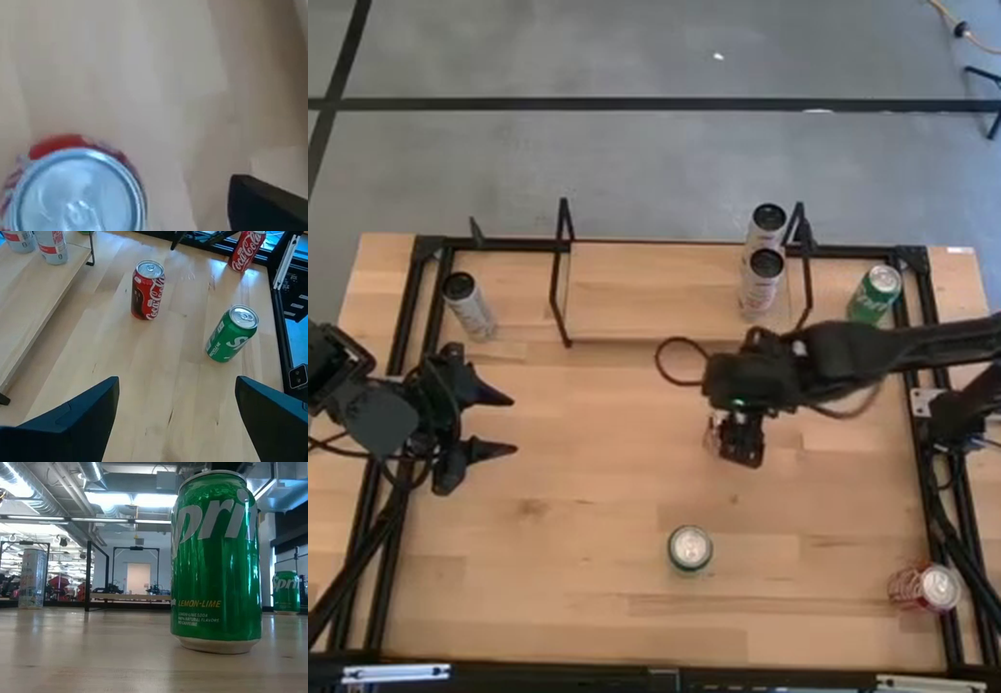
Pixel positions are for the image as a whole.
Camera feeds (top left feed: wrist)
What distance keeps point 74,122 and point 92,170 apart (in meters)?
0.127

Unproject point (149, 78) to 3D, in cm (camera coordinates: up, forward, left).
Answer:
(2.5, 31.2, 0.4)

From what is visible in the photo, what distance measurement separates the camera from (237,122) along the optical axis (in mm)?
327

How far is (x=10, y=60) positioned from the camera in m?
0.286

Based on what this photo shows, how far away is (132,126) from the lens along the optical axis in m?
0.307

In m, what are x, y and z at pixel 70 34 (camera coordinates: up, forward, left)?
(0.055, 0.298, 0.057)

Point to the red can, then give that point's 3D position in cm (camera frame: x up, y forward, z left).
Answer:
(74, 215), at (-3.9, 17.1, 3.1)

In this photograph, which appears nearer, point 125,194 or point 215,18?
point 125,194

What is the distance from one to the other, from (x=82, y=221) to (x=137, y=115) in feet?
0.472

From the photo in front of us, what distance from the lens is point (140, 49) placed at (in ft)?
1.021

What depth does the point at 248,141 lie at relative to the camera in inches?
12.94

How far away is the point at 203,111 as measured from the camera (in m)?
0.321

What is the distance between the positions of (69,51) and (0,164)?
0.090 m

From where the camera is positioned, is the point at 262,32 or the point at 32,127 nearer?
the point at 32,127

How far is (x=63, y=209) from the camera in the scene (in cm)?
16.9

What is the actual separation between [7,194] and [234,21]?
0.220m

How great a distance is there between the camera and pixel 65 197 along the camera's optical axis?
0.557 ft
